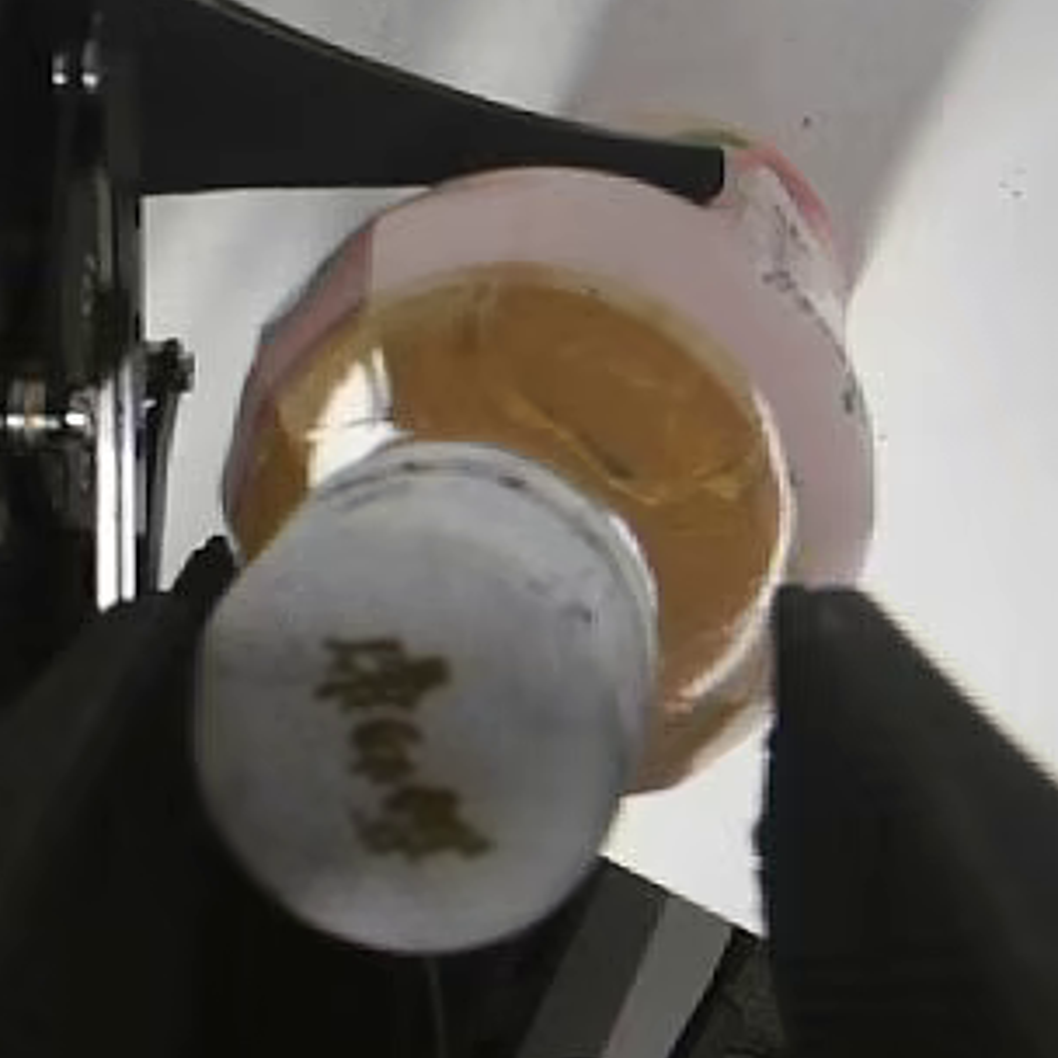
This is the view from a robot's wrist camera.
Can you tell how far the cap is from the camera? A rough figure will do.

4 in.

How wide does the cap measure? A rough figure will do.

1 in.

